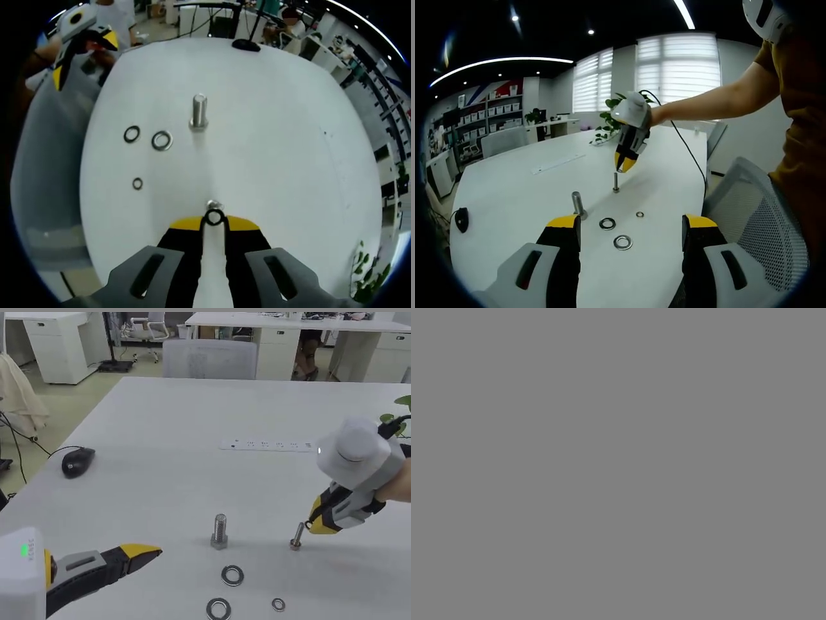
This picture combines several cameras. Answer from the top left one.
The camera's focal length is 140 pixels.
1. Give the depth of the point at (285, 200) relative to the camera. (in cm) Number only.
20.0
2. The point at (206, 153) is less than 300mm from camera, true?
Yes.
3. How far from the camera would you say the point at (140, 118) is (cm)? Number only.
22.5
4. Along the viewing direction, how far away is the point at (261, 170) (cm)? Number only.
21.4
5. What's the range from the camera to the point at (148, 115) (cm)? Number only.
22.9
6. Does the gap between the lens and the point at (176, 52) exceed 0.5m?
No.
